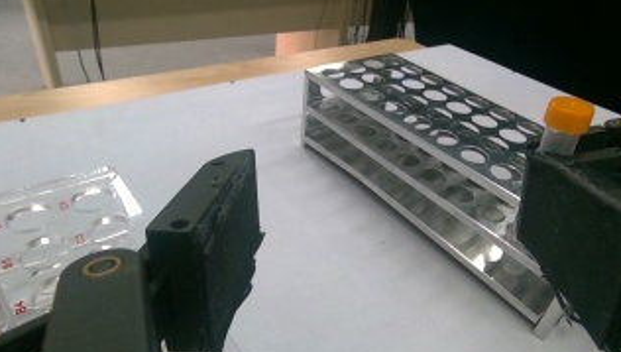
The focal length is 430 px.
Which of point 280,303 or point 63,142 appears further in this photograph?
point 63,142

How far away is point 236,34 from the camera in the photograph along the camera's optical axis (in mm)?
1669

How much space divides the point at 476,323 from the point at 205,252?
0.708ft

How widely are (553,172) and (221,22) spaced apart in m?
1.677

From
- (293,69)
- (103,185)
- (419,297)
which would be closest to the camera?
(103,185)

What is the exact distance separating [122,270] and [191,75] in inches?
19.91

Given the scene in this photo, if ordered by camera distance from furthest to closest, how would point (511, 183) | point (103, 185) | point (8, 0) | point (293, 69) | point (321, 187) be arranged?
point (8, 0) > point (293, 69) > point (321, 187) > point (511, 183) > point (103, 185)

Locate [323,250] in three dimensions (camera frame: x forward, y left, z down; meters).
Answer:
(0.282, -0.009, 0.049)

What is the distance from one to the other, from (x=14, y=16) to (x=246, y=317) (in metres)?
3.232

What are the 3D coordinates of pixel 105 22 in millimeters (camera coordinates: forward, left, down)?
(1440, 665, -501)

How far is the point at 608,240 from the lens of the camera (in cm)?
7.0

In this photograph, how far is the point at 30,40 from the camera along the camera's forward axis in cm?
242.7

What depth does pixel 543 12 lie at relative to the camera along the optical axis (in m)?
1.106

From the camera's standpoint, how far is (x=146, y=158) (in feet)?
1.162

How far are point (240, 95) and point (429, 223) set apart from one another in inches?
10.53

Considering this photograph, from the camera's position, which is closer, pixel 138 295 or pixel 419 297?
pixel 138 295

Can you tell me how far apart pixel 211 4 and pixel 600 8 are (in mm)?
1232

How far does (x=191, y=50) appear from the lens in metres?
2.357

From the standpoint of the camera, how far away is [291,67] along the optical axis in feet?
1.940

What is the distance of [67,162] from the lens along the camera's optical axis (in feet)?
1.120

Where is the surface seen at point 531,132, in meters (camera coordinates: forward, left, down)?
(0.291, -0.158, -0.031)

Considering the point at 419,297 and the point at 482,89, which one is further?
the point at 482,89

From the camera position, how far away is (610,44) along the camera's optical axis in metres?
0.981
